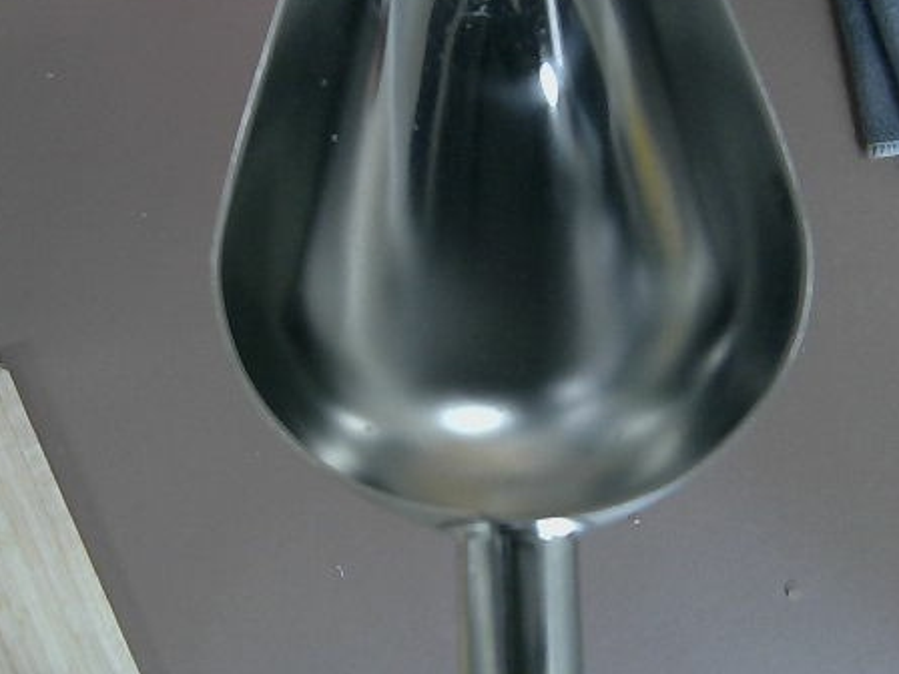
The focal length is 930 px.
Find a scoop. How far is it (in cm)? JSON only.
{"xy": [512, 255], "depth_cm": 14.0}
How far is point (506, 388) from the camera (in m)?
0.133
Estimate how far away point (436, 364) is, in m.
0.134
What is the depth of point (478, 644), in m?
0.111
